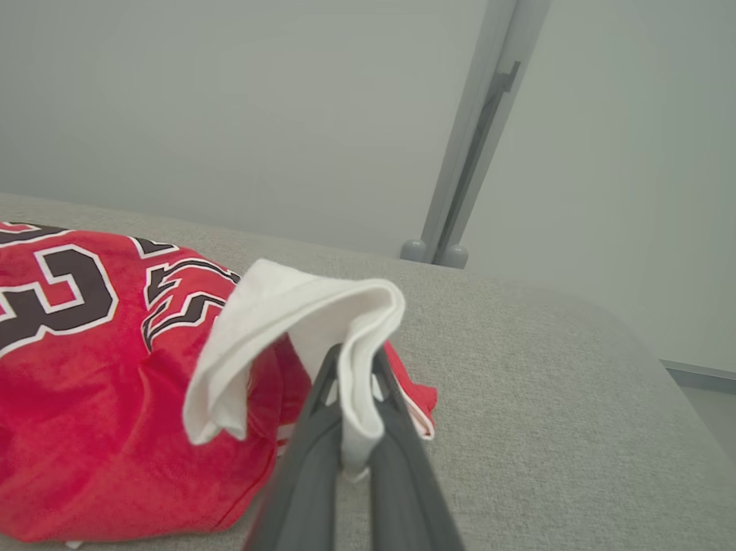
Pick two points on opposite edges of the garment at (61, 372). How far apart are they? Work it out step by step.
Real span ~ 13.4 cm
Edge pixels: (33, 541), (86, 231)
Span in the image = sqrt((86 - 33)**2 + (541 - 231)**2) = 314 px
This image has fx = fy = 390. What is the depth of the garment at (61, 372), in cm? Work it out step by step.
Depth = focal length * real span / span in the image = 390 * 13.4 / 314 = 16.6 cm
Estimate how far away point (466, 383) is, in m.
0.243
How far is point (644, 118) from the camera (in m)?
0.501
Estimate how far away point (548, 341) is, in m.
0.297
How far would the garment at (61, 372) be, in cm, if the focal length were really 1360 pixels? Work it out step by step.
Depth = focal length * real span / span in the image = 1360 * 13.4 / 314 = 58.0 cm
